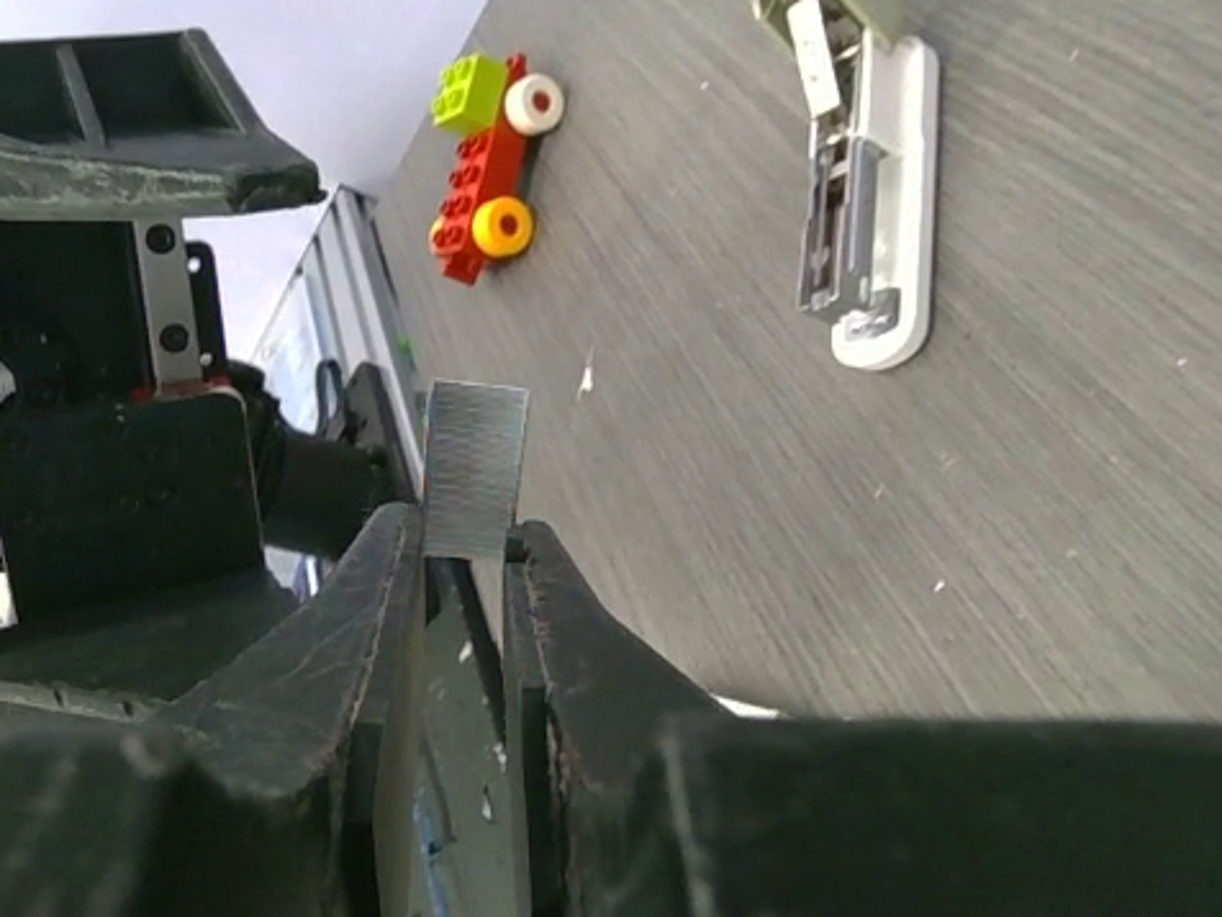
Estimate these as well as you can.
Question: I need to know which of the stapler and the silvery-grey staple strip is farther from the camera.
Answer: the stapler

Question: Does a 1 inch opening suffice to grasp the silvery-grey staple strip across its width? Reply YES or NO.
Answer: YES

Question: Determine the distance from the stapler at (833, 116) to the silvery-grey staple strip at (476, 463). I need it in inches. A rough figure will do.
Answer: approx. 9 inches

